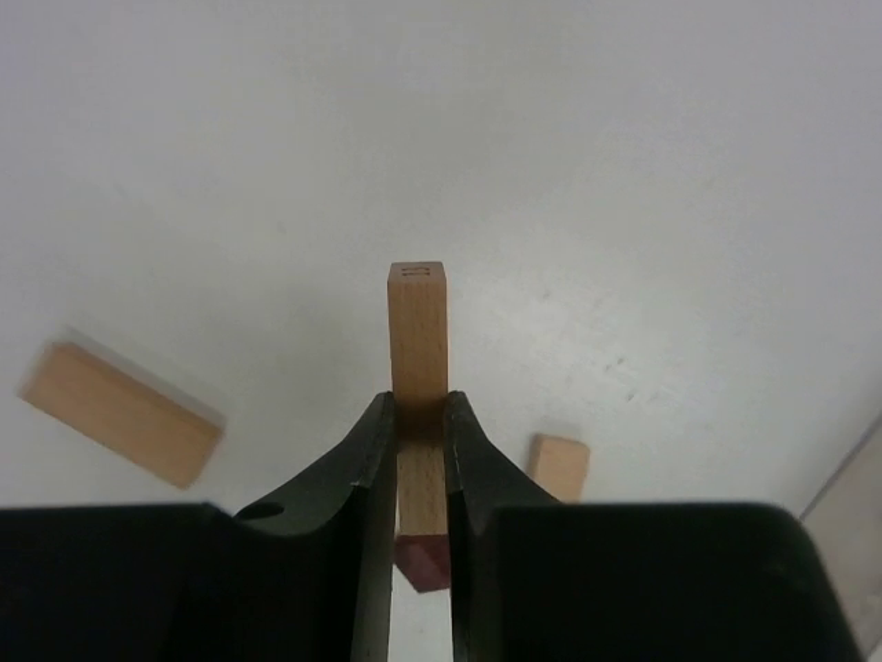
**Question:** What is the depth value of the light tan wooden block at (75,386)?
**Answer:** Roughly 9.5 inches

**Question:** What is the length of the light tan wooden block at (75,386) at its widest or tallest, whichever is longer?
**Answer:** Roughly 3.4 inches

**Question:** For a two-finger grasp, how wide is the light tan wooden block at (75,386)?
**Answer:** Roughly 1.2 inches

